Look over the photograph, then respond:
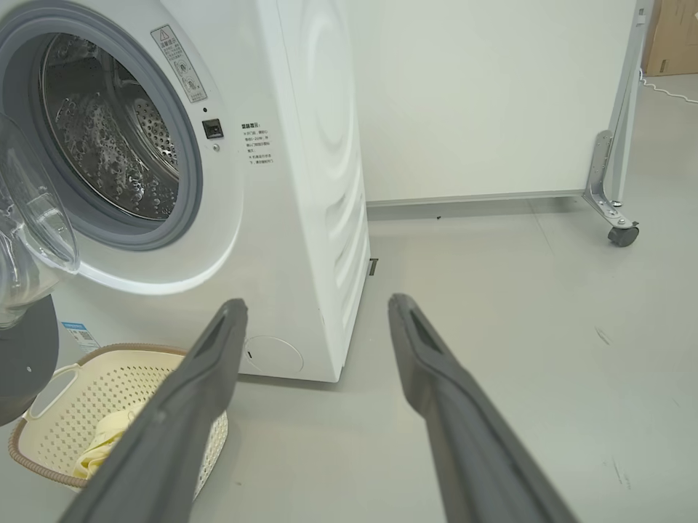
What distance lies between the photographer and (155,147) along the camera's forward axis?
2.031 ft

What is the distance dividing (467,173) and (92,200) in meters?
0.92

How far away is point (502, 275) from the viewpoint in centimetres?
88.0

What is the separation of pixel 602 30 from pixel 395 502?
3.462 ft

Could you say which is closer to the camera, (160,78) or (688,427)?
(160,78)

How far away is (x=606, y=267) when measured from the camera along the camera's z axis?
0.86m

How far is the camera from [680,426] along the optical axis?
1.754 ft

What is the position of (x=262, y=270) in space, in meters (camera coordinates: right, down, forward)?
(-0.124, 0.013, 0.509)

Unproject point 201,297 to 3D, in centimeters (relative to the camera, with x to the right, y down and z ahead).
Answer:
(-24.0, 5.9, 56.7)

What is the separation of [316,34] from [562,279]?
72.3cm

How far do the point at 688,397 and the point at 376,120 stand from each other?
853 mm

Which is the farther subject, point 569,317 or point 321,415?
point 569,317

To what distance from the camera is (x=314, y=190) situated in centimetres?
48.7

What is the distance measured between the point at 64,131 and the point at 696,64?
356.1 cm

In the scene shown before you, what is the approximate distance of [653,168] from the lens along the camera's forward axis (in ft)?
4.08

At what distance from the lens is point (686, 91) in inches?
78.45

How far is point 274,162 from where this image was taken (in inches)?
16.19

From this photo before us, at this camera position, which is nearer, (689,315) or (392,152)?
(689,315)

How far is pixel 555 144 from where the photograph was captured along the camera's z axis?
991 millimetres

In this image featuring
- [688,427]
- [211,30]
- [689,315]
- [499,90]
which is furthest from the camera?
[499,90]

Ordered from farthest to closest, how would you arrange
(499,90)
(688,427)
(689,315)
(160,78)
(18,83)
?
(499,90) > (689,315) > (688,427) > (18,83) > (160,78)

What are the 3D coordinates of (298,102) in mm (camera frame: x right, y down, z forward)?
(-60, -190, 425)

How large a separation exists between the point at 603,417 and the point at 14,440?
0.86m
